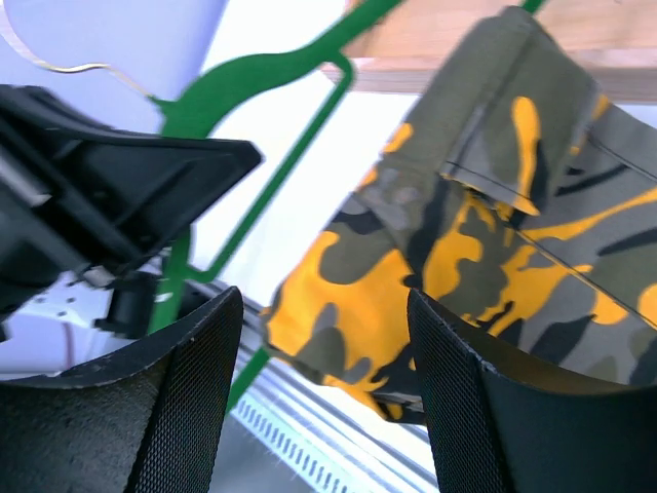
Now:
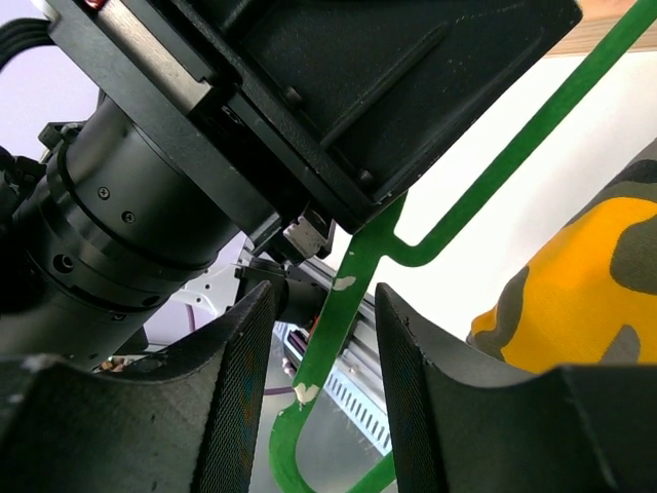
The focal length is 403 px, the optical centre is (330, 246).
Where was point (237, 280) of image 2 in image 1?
[109, 292]
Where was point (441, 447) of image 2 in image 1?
on the gripper
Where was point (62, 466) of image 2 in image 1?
on the gripper
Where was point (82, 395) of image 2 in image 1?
on the gripper
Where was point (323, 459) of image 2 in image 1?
hidden
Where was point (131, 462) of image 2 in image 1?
on the gripper
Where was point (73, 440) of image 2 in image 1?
on the gripper
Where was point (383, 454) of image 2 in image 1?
[265, 442]
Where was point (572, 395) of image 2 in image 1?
on the gripper
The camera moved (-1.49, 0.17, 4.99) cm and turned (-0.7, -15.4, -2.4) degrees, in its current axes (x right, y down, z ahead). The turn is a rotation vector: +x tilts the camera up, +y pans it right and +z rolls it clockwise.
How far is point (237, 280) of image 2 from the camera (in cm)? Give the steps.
In image 1: (109, 292)
Lens distortion: small
With the camera's turn undone = (109, 292) rotated by (0.7, 15.4, 2.4) degrees = (233, 276)
Disparity in x = 233 - 237 = -4 px, too small to triangulate
Estimated depth: about 50.2 cm
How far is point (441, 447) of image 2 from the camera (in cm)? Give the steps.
In image 1: it moves with the camera, so can't triangulate
Estimated depth: about 6.2 cm
